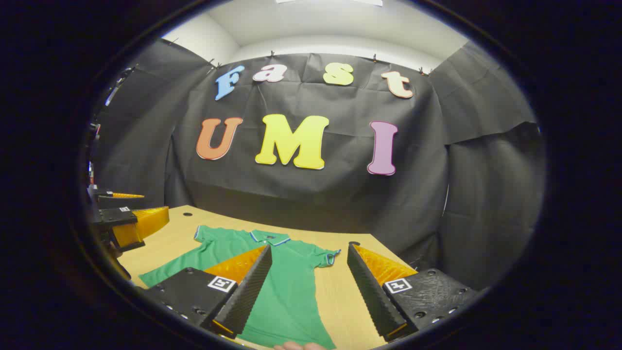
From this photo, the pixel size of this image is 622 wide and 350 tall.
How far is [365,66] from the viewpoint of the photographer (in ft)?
2.498

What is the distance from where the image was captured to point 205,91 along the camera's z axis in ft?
2.524

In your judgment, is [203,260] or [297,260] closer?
[203,260]

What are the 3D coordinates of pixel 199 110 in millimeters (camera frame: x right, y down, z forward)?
(-785, -542, 756)

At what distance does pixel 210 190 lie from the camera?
733 millimetres

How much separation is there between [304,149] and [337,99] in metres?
0.387

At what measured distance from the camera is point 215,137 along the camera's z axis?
75.8 cm

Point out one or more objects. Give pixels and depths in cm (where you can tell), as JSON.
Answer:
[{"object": "bare worktop", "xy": [350, 301]}, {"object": "sleeve", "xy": [326, 256], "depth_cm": 44.8}]

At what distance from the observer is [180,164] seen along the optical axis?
0.712m

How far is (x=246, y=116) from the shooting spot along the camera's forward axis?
77.3cm

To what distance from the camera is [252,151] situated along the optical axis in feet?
2.454

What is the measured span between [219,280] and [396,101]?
1.045 meters

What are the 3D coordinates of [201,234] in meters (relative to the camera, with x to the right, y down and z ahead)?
(-0.434, 0.243, 0.457)

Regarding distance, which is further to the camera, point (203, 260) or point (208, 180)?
point (208, 180)

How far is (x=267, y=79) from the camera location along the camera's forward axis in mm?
785

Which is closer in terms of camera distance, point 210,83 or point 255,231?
point 255,231

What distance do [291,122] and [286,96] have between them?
203 millimetres

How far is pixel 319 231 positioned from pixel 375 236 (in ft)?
1.014
